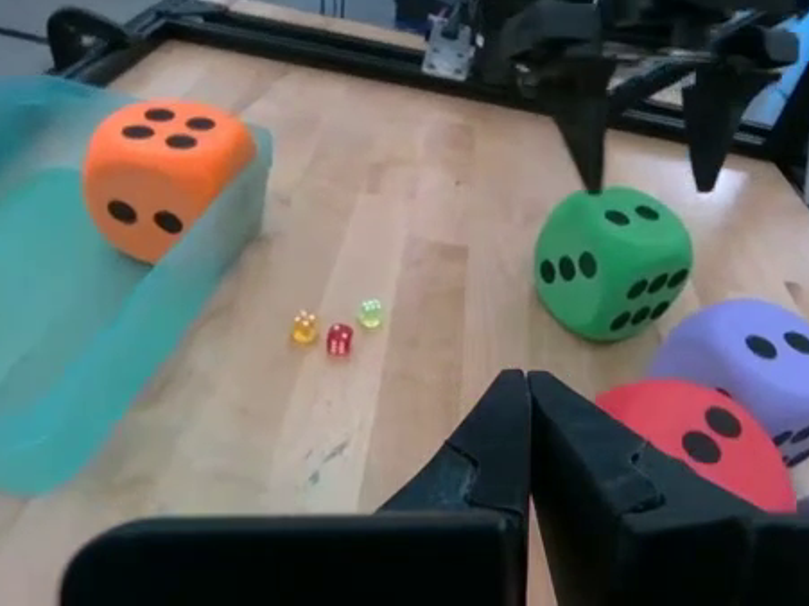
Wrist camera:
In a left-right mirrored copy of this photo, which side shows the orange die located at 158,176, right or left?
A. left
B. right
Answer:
B
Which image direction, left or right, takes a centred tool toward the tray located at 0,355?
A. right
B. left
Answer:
B
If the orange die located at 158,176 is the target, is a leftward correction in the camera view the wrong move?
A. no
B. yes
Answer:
A
